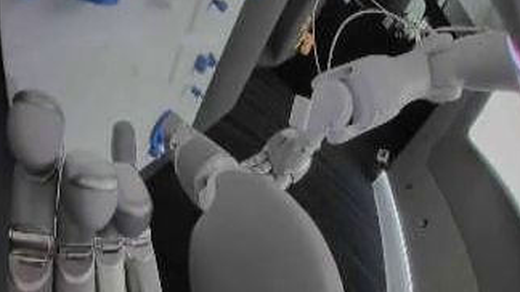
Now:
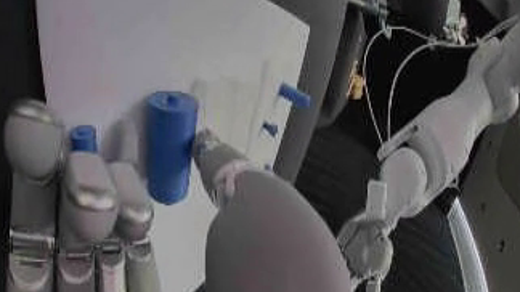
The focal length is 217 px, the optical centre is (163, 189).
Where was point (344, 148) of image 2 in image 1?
[285, 97]
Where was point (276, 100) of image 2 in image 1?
out of view
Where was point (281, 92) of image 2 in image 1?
out of view
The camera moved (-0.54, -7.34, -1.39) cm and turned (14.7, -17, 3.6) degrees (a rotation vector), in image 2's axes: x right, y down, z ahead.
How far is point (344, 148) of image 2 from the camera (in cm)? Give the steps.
Same point in image 1: (285, 97)
Lens distortion: too large to triangulate
Estimated depth ≈ 174.0 cm
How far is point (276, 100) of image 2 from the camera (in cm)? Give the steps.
Same point in image 1: out of view, so can't triangulate
Estimated depth ≈ 27.7 cm
